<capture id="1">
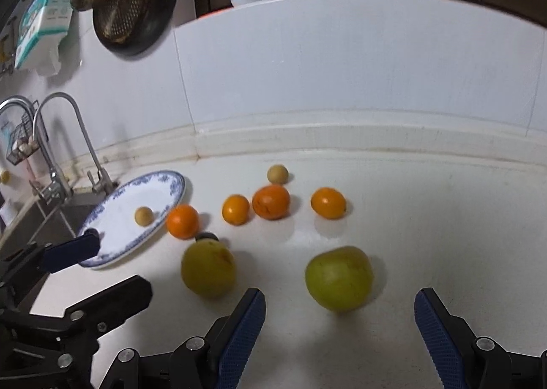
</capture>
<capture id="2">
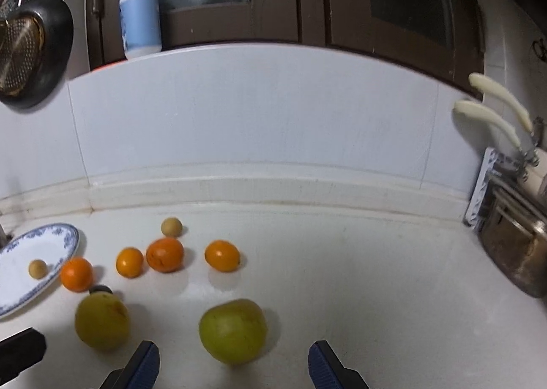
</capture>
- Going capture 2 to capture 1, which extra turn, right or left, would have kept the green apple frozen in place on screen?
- right
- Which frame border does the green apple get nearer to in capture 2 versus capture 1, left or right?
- left
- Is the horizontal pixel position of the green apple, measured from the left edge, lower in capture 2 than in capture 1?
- yes
